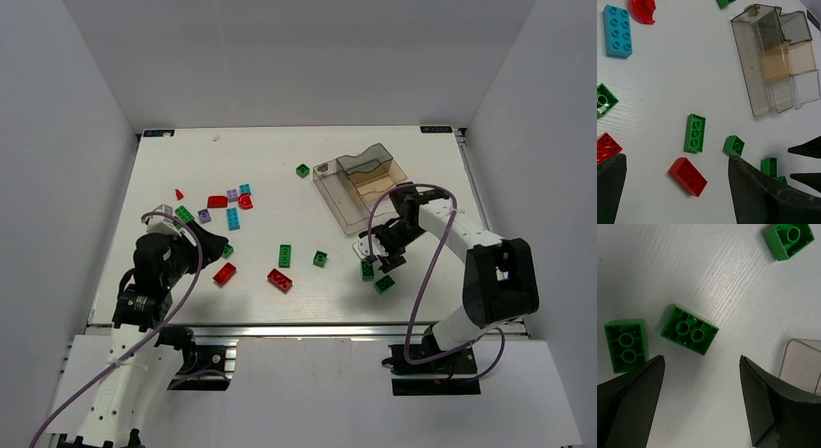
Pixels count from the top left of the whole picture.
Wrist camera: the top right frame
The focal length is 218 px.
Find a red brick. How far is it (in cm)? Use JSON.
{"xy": [688, 176], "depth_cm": 35.0}
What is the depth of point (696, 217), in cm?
38.2
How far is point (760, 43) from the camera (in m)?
0.523
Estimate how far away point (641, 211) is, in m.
0.320
